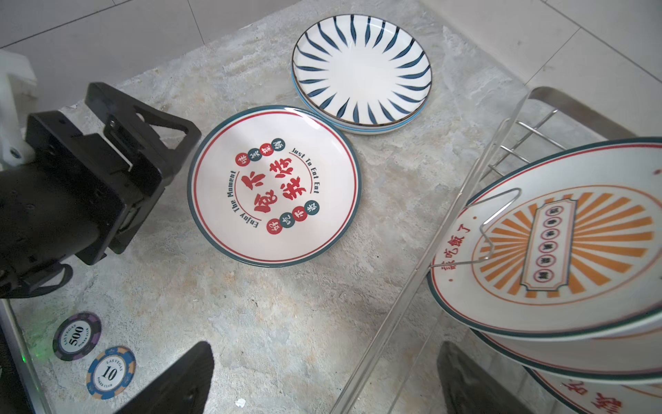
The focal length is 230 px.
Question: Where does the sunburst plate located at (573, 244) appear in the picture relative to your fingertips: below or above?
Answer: above

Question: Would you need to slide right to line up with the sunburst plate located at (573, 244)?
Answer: yes

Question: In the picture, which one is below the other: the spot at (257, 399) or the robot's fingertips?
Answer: the spot at (257, 399)

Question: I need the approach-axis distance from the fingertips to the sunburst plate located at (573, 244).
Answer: 7.8 cm

